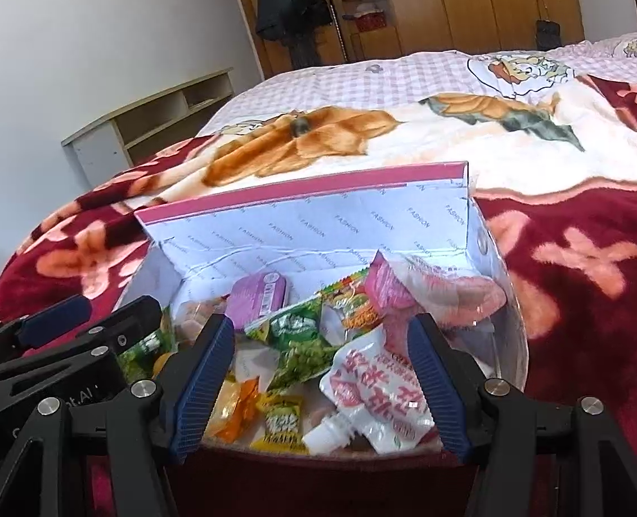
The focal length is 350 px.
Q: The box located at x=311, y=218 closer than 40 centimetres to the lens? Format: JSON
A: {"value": true}
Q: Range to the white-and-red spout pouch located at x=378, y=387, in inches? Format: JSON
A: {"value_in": 6.6}
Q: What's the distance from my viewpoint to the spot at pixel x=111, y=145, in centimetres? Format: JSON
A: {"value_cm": 123.1}
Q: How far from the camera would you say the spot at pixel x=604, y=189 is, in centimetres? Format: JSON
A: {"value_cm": 26.9}
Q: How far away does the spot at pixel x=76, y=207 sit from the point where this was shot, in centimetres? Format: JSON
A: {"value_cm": 45.1}
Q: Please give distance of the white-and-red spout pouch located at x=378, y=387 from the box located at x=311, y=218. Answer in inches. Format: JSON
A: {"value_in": 5.4}
